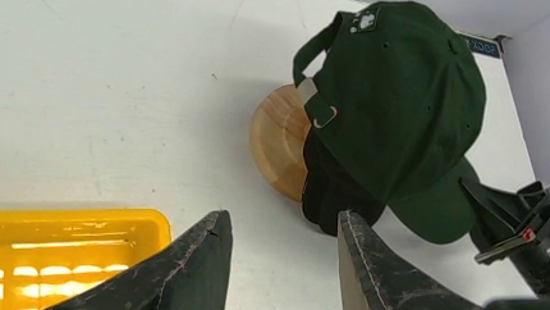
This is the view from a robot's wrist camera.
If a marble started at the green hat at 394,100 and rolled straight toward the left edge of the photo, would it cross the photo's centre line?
yes
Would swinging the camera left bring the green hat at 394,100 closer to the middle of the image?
no
